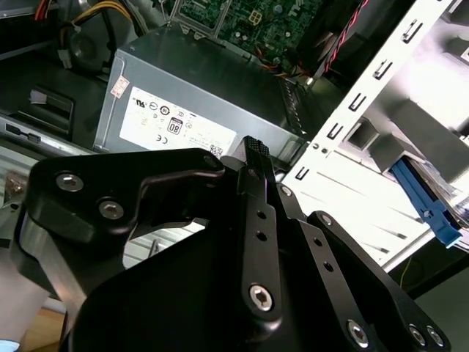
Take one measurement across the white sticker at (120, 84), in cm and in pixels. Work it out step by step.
Real size: about 1.4 cm
Opposite edges: (114, 95), (125, 78)
Apparent size = sqrt((125 - 114)^2 + (95 - 78)^2) = 20 px
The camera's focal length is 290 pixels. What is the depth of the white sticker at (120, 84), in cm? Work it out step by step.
Distance from the camera = focal length * real size / apparent size = 290 * 1.4 / 20 = 20.3 cm
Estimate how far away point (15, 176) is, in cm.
44.1
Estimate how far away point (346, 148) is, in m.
0.38
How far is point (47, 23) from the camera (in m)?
0.28
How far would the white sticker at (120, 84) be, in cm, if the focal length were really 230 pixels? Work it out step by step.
Distance from the camera = focal length * real size / apparent size = 230 * 1.4 / 20 = 16.1 cm
